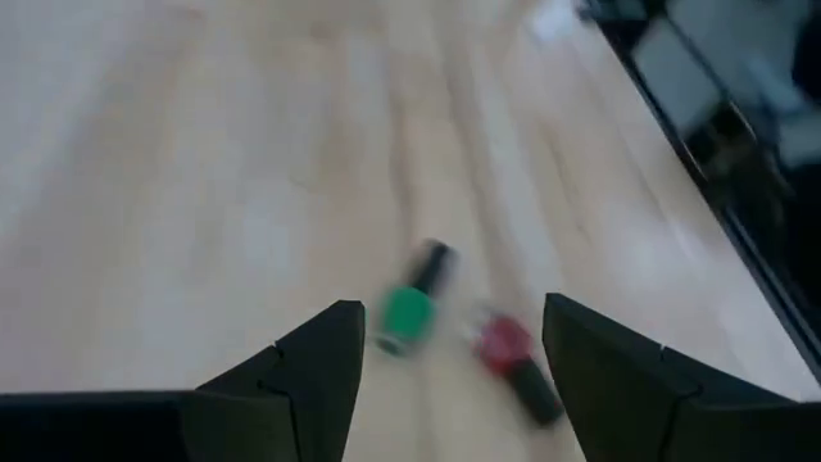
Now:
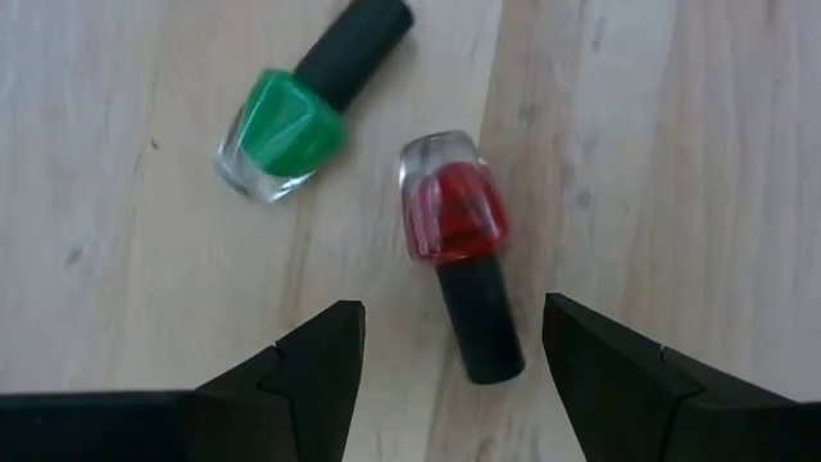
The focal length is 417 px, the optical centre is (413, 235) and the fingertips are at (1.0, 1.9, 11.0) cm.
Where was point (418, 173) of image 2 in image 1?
[482, 320]
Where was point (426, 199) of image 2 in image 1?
[495, 334]
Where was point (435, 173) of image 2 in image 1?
[493, 318]
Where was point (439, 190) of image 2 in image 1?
[497, 327]
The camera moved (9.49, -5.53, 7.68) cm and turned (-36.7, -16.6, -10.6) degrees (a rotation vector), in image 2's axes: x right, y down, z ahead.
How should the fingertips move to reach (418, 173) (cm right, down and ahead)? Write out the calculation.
Same point in image 1: (482, 320)
Lens distortion: small
With the camera's turn undone = (482, 320) rotated by (36.7, 16.6, 10.6) degrees = (638, 61)
Parallax in x = 638 - 418 = 220 px
Pixels from centre = 638 - 413 = 225 px
Depth = (focal length * move right - pixels from centre * move ahead) / parallax = (417 * 9.49 - 225 * 7.68) / 220 = (3957.33 - 1728) / 220 = 2229.33 / 220 = 10.1 cm
Right of the camera = (x - centre x) * depth / focal length = (418 - 413) * 10.1 / 417 = 0.1 cm
Down from the camera = (y - centre y) * depth / focal length = (173 - 235) * 10.1 / 417 = -1.5 cm
Offset = (right, down, depth) - fingertips = (0.1, -1.5, 10.1) - (1.0, 1.9, 11.0) = (-0.9, -3.4, -0.9) cm
If I closed now, would that point be between the fingertips? no
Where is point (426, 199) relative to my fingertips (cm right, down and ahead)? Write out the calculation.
Same point in image 1: (495, 334)
Lens distortion: small
With the camera's turn undone = (495, 334) rotated by (36.7, 16.6, 10.6) degrees = (648, 80)
Parallax in x = 648 - 426 = 222 px
Pixels from centre = 648 - 413 = 235 px
Depth = (focal length * move right - pixels from centre * move ahead) / parallax = (417 * 9.49 - 235 * 7.68) / 222 = (3957.33 - 1804.8) / 222 = 2152.53 / 222 = 9.7 cm
Right of the camera = (x - centre x) * depth / focal length = (426 - 413) * 9.7 / 417 = 0.3 cm
Down from the camera = (y - centre y) * depth / focal length = (199 - 235) * 9.7 / 417 = -0.8 cm
Offset = (right, down, depth) - fingertips = (0.3, -0.8, 9.7) - (1.0, 1.9, 11.0) = (-0.7, -2.7, -1.3) cm
If I closed now, would that point be between the fingertips? no
